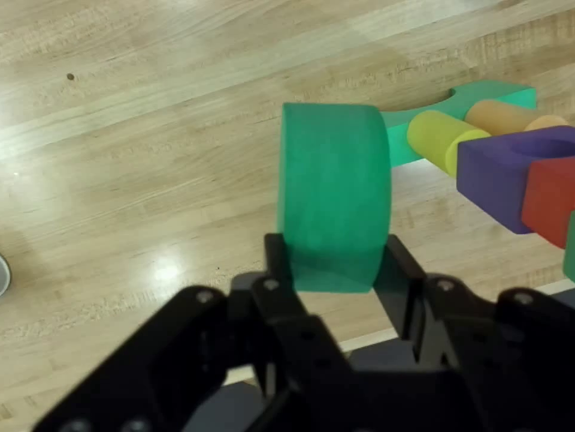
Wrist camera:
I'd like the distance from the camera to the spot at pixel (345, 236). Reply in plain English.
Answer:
Its depth is about 156 millimetres.
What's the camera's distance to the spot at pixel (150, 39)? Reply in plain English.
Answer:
Roughly 413 millimetres from the viewpoint.
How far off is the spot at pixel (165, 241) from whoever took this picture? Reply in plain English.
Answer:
505 millimetres from the camera.
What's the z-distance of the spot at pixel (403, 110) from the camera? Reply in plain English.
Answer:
About 479 millimetres from the camera.
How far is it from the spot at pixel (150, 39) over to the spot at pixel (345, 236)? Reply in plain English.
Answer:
Around 347 millimetres, point to point.
